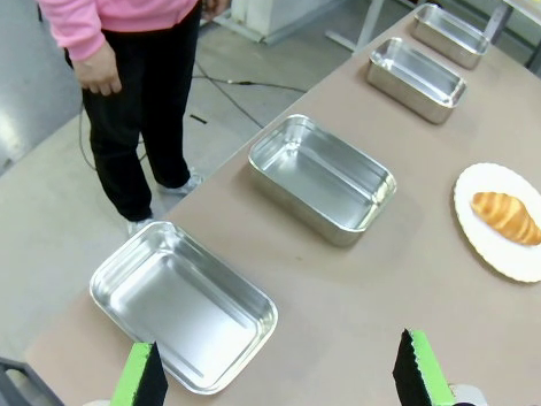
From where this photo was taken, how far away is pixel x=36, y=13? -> The photo places pixel x=36, y=13 at a depth of 2.268 metres.
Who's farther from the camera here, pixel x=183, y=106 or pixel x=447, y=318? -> Comparing how far pixel x=183, y=106 and pixel x=447, y=318 are from the camera, the farther is pixel x=183, y=106.
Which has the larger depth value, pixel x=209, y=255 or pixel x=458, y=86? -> Between pixel x=458, y=86 and pixel x=209, y=255, the one that lies farther from the camera is pixel x=458, y=86.
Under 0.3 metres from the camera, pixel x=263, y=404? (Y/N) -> N
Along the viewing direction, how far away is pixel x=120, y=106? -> In camera coordinates, pixel x=120, y=106 has a depth of 0.976 metres.
